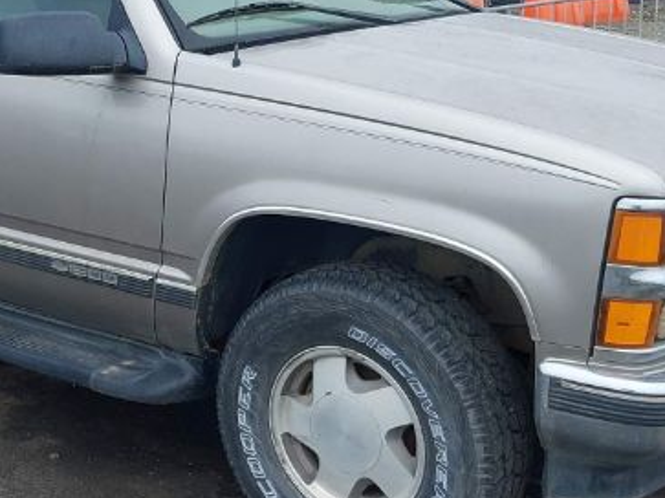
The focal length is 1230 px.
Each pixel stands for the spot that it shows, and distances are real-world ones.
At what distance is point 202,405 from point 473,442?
5.80ft

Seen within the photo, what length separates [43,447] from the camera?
4.19 m

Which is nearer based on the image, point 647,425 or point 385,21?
point 647,425

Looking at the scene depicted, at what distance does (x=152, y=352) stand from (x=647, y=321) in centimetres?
151

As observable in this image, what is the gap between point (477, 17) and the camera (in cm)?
443

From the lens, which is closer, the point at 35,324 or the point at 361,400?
the point at 361,400

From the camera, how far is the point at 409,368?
10.4 ft

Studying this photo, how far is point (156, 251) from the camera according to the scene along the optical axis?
11.5 ft

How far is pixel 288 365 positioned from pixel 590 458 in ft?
2.74

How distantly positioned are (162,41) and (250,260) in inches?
26.7

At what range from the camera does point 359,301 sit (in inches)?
126

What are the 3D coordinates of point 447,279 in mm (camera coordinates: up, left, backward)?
(-82, -314, -3437)

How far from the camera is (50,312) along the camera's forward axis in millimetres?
3896

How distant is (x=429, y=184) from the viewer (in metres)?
3.04

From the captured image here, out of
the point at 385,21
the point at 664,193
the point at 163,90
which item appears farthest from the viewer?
the point at 385,21

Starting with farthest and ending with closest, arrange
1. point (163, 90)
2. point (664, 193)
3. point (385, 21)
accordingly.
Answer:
point (385, 21), point (163, 90), point (664, 193)

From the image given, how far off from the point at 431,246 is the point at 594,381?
59cm

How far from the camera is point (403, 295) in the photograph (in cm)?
318

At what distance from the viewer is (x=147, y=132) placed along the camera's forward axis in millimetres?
3439

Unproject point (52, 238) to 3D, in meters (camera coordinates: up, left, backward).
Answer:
(0.03, 0.86, -3.71)

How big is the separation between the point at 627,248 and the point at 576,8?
13472 mm

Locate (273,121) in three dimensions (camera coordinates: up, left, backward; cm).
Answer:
(34, 16, -325)
